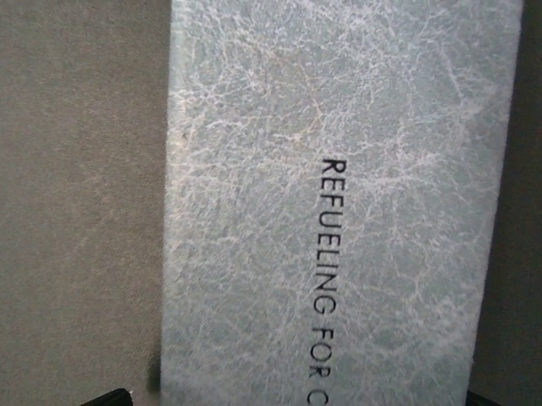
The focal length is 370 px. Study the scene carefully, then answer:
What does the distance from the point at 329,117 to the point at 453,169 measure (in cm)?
2.6

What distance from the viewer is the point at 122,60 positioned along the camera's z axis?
105 millimetres

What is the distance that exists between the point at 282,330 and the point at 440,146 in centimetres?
4.8

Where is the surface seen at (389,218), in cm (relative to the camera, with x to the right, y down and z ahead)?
(2.3, 0.3, 7.0)

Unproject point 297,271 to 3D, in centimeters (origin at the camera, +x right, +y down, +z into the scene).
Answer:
(0.5, 1.4, 7.3)

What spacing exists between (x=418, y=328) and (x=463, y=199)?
0.027 metres

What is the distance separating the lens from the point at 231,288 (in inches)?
2.92

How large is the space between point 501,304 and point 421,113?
72 millimetres

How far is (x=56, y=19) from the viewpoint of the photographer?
0.105m

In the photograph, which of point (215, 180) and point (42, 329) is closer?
point (215, 180)

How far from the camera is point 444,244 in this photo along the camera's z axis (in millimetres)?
70

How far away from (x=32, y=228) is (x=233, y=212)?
0.078 m

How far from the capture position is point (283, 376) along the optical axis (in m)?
0.076

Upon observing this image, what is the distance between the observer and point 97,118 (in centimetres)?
10.8

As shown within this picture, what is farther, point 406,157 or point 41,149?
point 41,149

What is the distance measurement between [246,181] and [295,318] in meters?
0.029

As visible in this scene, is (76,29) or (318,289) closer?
(318,289)

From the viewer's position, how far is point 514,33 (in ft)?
0.211

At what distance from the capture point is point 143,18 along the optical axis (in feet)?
0.339

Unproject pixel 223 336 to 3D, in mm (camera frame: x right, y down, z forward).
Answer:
(-10, 27, 76)

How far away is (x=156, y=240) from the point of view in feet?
0.364
